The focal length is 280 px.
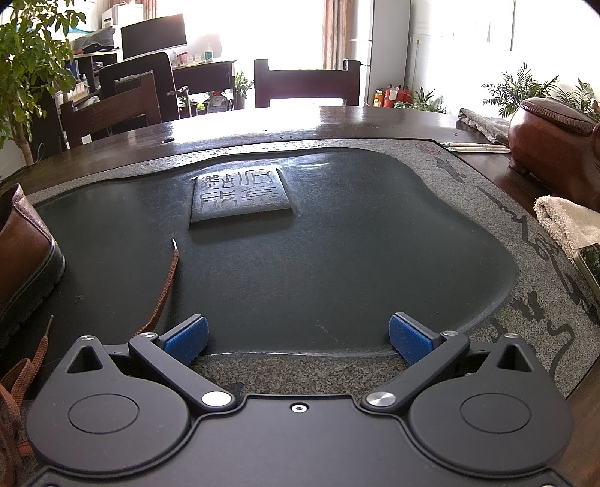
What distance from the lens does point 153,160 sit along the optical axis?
0.330 metres

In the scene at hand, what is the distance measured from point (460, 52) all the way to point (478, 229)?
9.674 feet

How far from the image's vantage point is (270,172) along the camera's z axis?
290mm

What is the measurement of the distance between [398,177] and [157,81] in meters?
1.510

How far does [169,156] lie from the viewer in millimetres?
339

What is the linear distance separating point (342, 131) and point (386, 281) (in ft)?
1.018

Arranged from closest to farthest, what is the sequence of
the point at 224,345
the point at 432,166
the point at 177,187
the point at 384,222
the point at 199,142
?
the point at 224,345 → the point at 384,222 → the point at 177,187 → the point at 432,166 → the point at 199,142

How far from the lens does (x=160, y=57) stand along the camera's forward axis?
110.0cm

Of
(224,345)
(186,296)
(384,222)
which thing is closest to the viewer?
(224,345)

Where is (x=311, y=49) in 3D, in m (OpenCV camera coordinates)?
(0.159, -2.454, 2.808)

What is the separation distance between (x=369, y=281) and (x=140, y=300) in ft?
0.493

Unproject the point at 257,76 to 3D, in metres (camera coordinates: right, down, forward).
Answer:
(-0.138, -0.588, 0.821)

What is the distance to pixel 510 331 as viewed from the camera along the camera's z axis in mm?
135

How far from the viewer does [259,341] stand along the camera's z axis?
0.468 feet

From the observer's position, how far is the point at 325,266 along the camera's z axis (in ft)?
0.611

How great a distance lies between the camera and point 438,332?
143mm

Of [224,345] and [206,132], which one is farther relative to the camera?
[206,132]

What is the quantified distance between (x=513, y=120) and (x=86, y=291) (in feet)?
1.937

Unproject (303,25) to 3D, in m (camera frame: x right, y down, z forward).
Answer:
(0.070, -2.681, 2.570)

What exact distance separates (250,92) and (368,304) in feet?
10.465

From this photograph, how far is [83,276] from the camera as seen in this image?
0.571 ft
